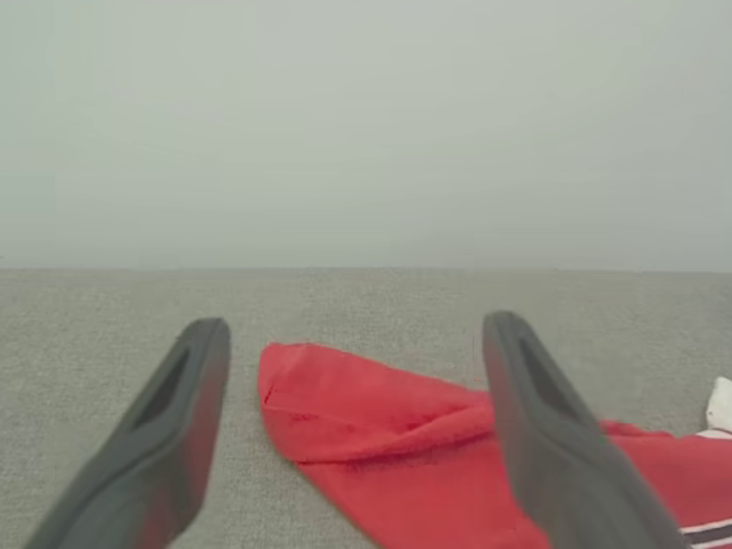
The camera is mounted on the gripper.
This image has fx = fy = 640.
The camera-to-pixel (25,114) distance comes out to 579mm.
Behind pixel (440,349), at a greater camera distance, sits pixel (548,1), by 194mm.
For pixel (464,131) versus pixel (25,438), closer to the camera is pixel (25,438).
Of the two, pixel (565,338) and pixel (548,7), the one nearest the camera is pixel (565,338).
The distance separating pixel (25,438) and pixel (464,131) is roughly 459mm.
